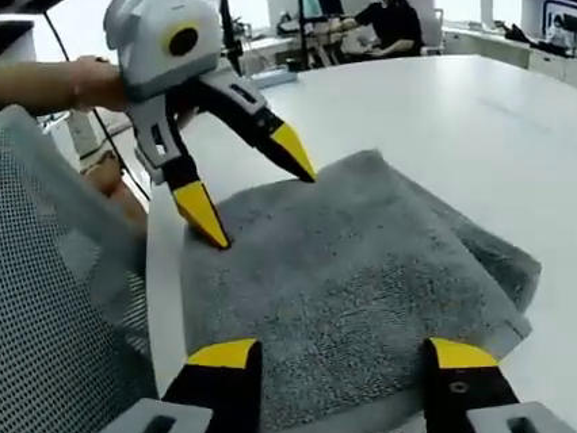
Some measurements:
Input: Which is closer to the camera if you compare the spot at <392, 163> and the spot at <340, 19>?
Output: the spot at <392, 163>
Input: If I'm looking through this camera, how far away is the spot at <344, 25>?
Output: 71.6 inches
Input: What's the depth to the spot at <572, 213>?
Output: 6.5 inches
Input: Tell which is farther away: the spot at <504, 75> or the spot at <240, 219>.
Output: the spot at <504, 75>
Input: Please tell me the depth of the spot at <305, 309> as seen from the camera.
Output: 5.2 inches
